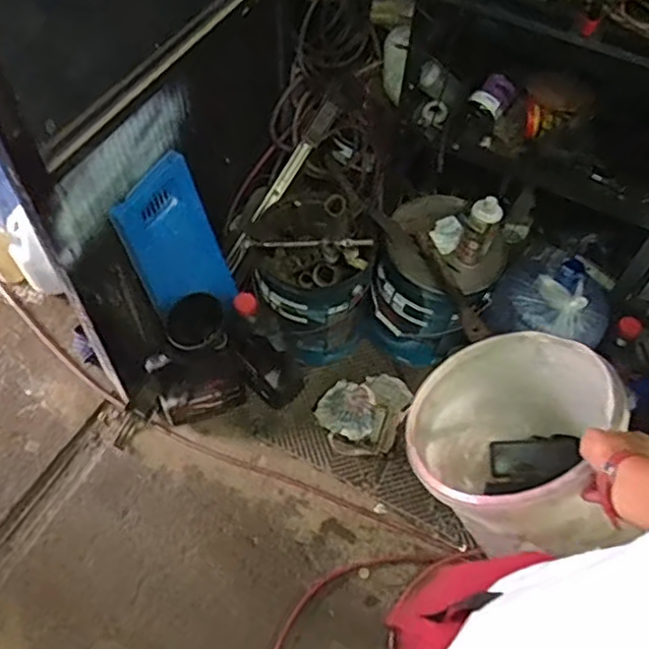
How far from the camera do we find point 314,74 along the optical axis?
67.24 inches

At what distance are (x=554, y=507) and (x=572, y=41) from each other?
2.665 feet

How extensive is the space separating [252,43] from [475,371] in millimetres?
940

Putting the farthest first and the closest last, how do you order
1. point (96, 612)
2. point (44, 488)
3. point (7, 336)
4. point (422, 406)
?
point (7, 336)
point (44, 488)
point (96, 612)
point (422, 406)

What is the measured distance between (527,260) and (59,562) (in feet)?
4.153

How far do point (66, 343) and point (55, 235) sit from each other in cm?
70.7

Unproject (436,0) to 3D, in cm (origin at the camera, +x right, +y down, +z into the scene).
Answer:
(20.1, -58.1, 116.5)

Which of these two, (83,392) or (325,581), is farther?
(83,392)

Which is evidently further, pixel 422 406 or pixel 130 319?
pixel 130 319

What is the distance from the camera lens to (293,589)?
1475 millimetres

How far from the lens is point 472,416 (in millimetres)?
1082

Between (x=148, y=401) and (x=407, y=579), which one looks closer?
(x=407, y=579)

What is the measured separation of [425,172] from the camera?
5.775 ft

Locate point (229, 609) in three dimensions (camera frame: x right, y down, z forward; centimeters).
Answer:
(-21.1, 63.3, 144.4)

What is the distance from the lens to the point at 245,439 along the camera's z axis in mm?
1628

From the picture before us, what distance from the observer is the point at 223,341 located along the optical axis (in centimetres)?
148.4

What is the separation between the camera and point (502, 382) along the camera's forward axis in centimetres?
104.9

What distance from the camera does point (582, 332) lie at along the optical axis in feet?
4.578

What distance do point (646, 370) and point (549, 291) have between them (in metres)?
0.540

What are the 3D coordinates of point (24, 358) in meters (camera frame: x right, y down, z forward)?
(-0.807, 0.092, 1.752)

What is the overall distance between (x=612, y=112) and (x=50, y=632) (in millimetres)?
1654

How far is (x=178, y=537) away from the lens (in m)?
1.519

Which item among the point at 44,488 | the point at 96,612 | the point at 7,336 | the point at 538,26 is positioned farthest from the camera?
the point at 7,336
